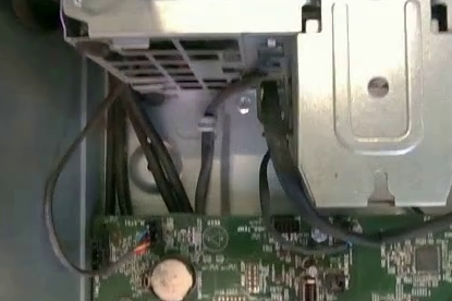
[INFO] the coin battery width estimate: 2.1 cm.
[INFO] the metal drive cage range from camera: 13.0 cm.
